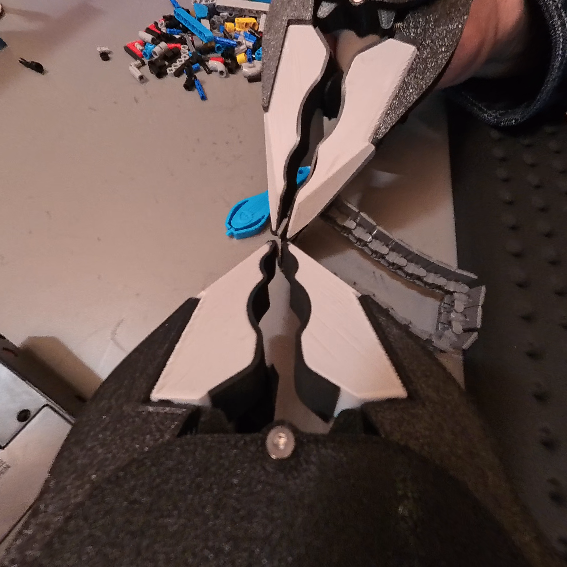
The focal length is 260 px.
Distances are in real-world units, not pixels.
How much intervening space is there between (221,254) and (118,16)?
0.313 metres

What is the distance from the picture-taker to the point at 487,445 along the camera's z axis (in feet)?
0.186

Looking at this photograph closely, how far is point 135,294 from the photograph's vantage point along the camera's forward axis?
170mm

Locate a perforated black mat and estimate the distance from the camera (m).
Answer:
(531,262), 0.171 m

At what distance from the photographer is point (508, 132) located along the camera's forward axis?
0.699 feet

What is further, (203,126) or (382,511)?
(203,126)

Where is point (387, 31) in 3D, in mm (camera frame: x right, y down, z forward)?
(46, -112, 111)

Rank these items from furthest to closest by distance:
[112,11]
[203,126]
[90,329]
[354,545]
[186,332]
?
[112,11]
[203,126]
[90,329]
[186,332]
[354,545]

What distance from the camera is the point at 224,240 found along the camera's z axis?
0.187 meters

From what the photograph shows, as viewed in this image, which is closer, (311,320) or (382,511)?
(382,511)

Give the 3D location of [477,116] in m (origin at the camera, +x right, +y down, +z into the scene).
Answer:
(0.166, -0.144, 0.219)

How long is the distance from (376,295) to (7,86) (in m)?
0.362

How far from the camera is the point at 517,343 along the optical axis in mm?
153

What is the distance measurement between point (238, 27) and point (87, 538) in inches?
14.56

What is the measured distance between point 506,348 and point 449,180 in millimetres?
140

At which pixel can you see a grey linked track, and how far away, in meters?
(412,262), 0.159 meters

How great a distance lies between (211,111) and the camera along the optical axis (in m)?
0.231

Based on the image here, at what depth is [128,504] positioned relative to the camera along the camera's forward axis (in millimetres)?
46

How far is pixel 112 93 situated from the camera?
0.231 meters
